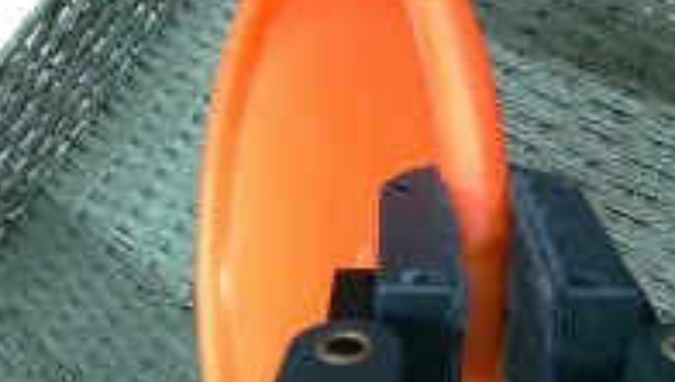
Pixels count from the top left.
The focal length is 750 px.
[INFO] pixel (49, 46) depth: 36.2 cm
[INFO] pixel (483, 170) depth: 9.5 cm
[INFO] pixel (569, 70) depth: 29.9 cm
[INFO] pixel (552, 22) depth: 31.1 cm
